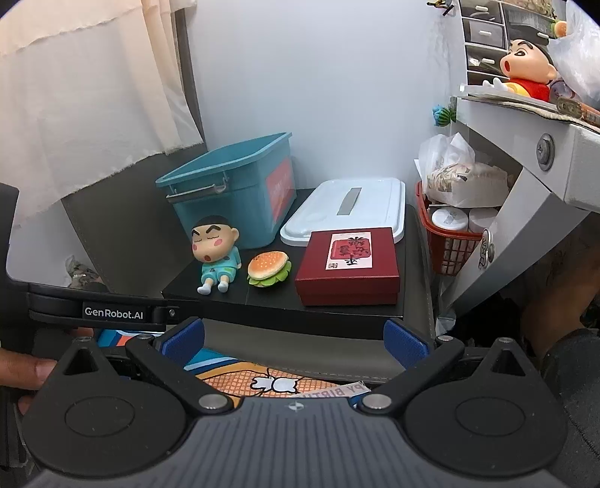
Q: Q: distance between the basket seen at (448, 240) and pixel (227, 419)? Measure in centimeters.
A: Best guess: 35.2 cm.
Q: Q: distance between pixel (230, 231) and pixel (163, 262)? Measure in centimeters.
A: Best guess: 17.4 cm.
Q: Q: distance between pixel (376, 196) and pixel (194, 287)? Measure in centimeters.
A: Best guess: 35.8 cm.
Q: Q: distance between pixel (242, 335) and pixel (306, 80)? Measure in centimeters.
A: Best guess: 53.5 cm.
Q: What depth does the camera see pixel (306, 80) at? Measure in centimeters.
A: Its depth is about 53.3 cm.
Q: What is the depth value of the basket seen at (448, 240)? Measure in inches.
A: 12.8 in.
